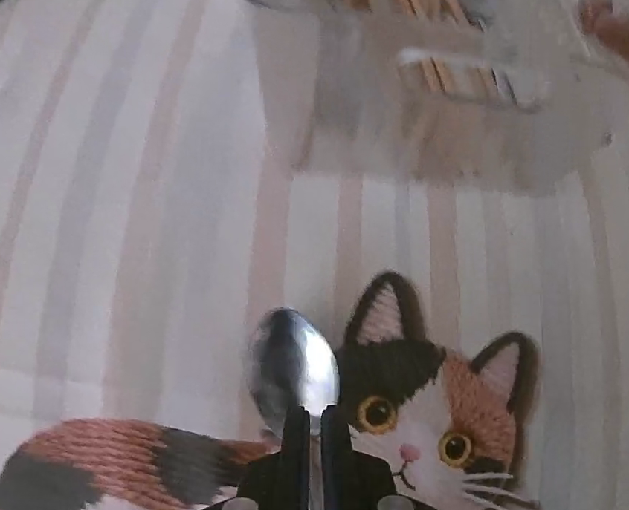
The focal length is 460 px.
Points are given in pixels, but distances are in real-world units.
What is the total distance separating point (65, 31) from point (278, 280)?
238 millimetres

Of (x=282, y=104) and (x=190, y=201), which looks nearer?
(x=282, y=104)

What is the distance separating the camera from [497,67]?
0.133 metres

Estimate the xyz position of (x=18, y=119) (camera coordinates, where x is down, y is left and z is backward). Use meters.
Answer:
(-0.089, 0.184, -0.233)

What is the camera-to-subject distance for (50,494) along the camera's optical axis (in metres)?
0.165

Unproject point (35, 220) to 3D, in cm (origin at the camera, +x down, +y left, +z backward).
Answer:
(-2.2, 14.9, -21.1)

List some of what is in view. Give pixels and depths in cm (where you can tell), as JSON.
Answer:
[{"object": "clear utensil basket", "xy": [427, 41]}, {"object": "striped table", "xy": [85, 211], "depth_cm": 21.3}, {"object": "cat-shaped mat", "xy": [404, 419], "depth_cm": 18.5}, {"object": "spoon", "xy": [300, 367], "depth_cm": 17.4}]

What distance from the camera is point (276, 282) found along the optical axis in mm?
204

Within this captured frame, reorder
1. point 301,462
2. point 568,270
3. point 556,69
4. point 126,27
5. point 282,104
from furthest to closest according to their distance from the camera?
point 126,27
point 568,270
point 282,104
point 556,69
point 301,462

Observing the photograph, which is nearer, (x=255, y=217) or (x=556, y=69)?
(x=556, y=69)

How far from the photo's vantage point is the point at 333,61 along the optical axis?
14.1cm

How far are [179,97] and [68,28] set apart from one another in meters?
0.123

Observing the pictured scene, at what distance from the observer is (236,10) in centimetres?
26.2

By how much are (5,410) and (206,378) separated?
0.108m

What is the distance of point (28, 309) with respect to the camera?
195 mm

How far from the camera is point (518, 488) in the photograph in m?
0.175

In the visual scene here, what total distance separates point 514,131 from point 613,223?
4.28 inches

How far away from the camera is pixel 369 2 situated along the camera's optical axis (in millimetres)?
261
